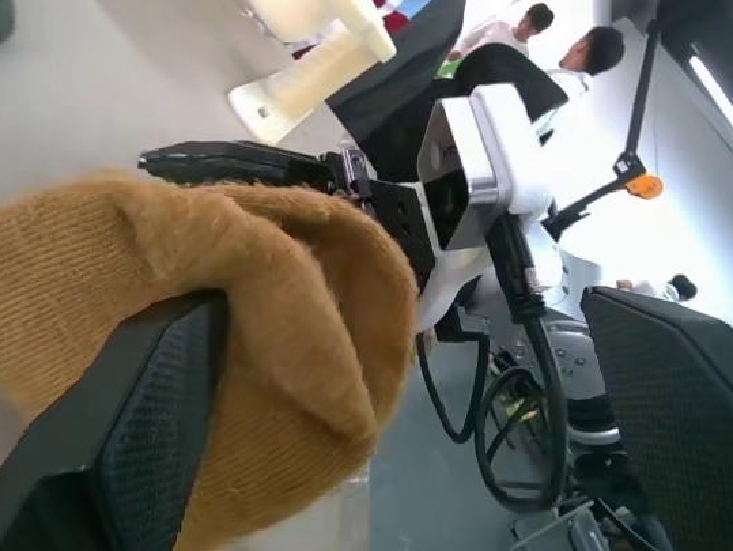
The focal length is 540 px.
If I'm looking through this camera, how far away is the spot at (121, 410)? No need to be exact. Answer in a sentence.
From the viewpoint of this photo, the spot at (121, 410) is 61mm away.

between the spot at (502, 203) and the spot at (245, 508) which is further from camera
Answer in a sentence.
Of the spot at (502, 203) and the spot at (245, 508), the more remote from the camera is the spot at (502, 203).

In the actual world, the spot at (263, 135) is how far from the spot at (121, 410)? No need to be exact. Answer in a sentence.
The direct distance between the spot at (263, 135) and the spot at (121, 410) works out to 312mm.

